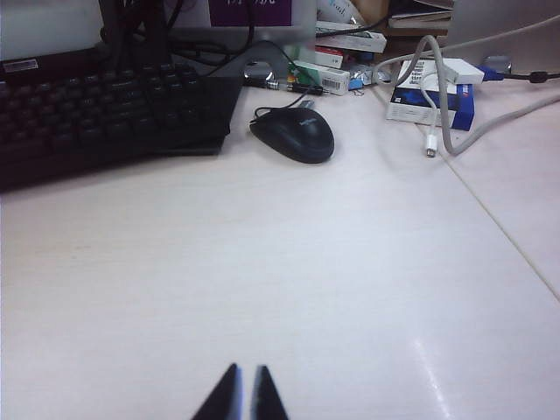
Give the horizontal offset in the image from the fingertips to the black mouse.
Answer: Right 0.7 inches.
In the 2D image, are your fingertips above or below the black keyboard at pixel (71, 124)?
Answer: Below.
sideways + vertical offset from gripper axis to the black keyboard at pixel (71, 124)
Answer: Left 7.9 inches; down 1.3 inches.
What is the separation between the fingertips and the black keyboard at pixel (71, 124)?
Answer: Roughly 14.5 inches.
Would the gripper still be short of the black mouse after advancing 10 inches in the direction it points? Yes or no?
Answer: Yes.
